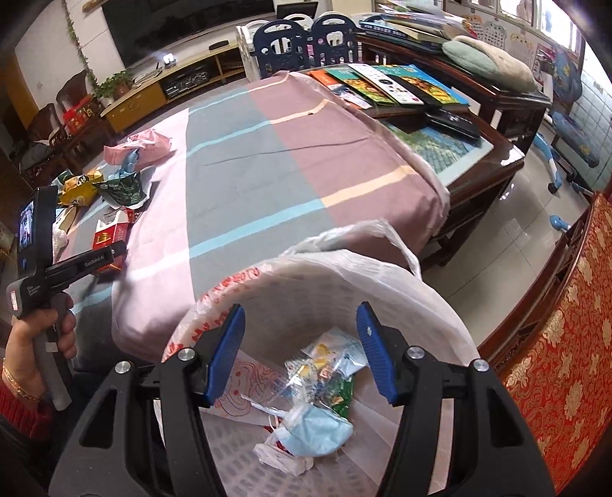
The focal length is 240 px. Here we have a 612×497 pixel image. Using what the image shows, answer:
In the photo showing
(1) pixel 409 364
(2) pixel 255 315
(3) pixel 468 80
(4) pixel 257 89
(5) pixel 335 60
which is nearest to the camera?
(1) pixel 409 364

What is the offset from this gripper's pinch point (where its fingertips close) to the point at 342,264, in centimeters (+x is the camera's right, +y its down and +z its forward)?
(3.2, -2.3, 6.3)

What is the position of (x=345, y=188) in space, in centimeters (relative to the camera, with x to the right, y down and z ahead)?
(4.7, -6.6, 25.4)

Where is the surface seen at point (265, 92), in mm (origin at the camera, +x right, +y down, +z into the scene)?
(-83, -343, 432)

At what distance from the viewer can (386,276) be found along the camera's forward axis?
182 mm

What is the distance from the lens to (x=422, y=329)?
0.597 ft

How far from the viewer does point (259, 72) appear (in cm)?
119.0

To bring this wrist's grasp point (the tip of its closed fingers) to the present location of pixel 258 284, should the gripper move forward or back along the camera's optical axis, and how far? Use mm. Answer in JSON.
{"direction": "forward", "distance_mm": 70}

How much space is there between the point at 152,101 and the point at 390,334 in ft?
8.071

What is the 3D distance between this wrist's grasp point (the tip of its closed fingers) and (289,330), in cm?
14.5

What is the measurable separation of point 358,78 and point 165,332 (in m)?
0.526

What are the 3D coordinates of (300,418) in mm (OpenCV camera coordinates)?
(-3, 166, 186)

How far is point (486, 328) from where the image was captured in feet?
1.748

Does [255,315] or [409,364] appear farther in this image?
[255,315]

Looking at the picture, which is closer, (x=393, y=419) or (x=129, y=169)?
(x=393, y=419)

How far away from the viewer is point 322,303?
236 millimetres

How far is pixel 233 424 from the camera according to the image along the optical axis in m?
0.205

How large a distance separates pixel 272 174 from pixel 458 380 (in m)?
0.275

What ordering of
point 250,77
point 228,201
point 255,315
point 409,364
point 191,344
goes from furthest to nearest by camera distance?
point 250,77 > point 228,201 > point 255,315 > point 191,344 > point 409,364

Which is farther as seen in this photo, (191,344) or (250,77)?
(250,77)

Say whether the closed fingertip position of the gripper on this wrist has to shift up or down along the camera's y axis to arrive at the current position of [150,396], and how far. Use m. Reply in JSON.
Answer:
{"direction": "down", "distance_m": 0.017}

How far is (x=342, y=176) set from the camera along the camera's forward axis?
0.264 metres

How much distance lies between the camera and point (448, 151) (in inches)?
11.11

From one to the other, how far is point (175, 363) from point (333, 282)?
0.156m

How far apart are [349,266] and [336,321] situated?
4.29 inches

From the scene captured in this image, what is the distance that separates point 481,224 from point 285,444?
93.4cm

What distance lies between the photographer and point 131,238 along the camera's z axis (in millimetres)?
262
